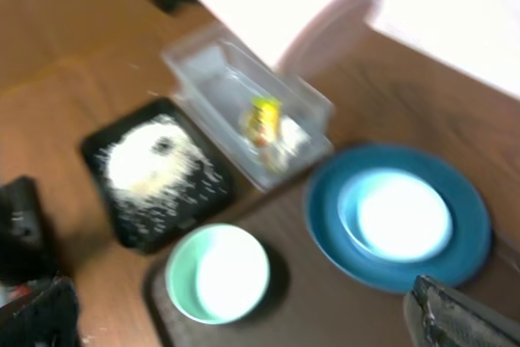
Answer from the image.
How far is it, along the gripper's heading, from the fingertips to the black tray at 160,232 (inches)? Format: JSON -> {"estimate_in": 13.7}
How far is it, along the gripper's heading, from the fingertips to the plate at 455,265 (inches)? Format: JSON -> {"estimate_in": 8.8}
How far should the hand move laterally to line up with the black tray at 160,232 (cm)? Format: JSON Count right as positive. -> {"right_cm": -11.4}
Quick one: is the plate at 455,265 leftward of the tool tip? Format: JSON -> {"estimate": false}
